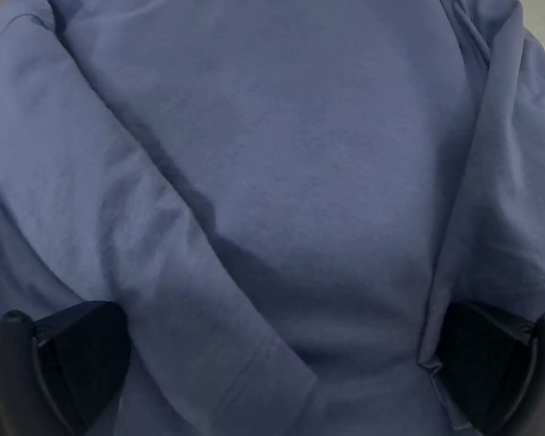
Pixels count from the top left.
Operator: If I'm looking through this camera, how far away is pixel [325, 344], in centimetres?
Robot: I'd estimate 9.0 centimetres.
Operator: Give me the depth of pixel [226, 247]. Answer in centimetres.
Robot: Estimated at 10.8 centimetres.
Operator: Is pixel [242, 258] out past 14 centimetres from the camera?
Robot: No
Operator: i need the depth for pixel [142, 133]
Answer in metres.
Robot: Roughly 0.112 metres from the viewpoint.
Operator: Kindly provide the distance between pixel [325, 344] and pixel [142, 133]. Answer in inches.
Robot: Roughly 4.4 inches.
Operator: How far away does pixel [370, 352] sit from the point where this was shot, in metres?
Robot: 0.090 metres from the camera.
